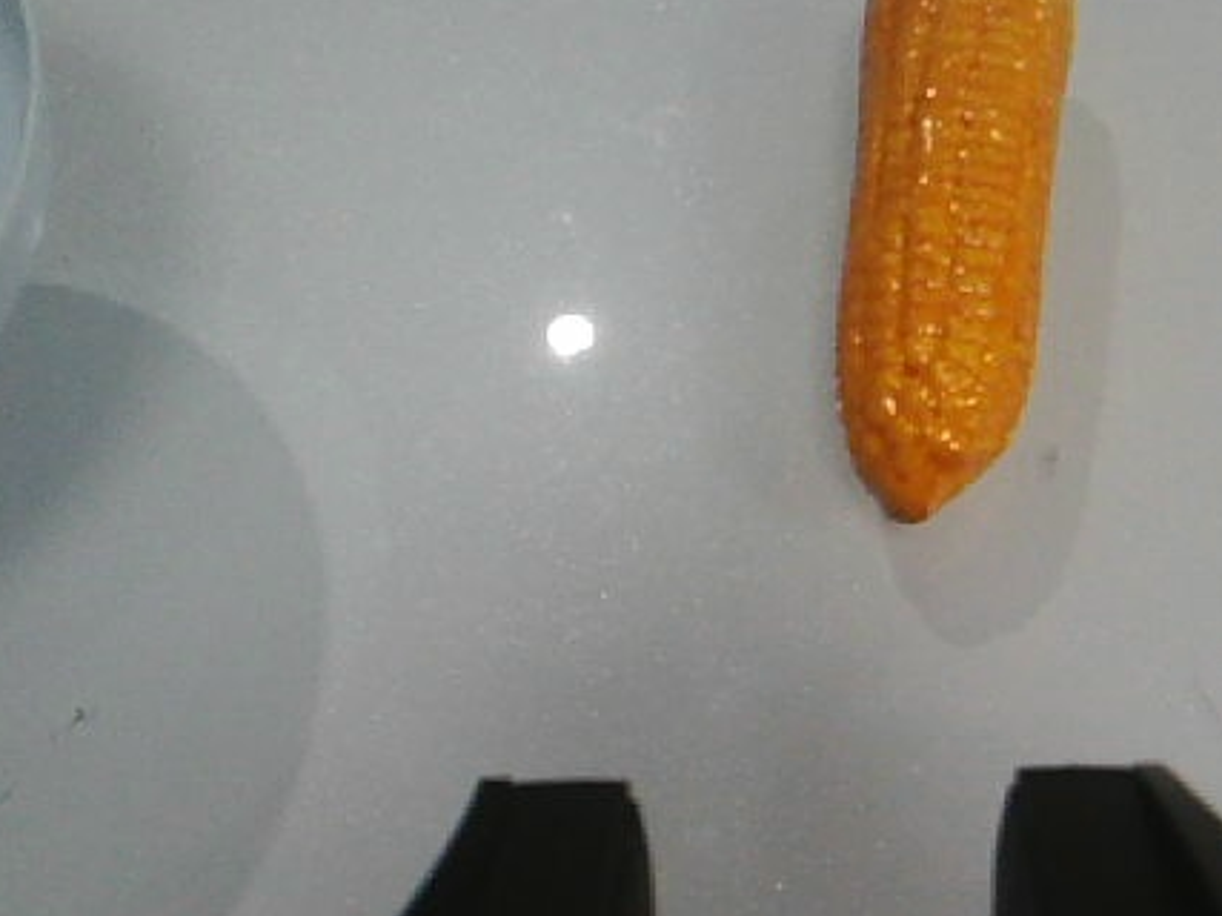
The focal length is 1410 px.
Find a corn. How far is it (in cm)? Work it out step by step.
Position in the image: (951, 198)
Edge pixels: (851, 202), (1047, 223)
Span in pixels = √((1047 - 851)² + (223 - 202)²) = 197 px
Physical span ≈ 3.8 cm
Depth = focal length × physical span / span in pixels = 1410 × 3.8 / 197 = 27.2 cm
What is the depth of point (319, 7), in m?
0.35
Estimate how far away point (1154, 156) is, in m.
0.32
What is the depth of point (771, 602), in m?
0.28
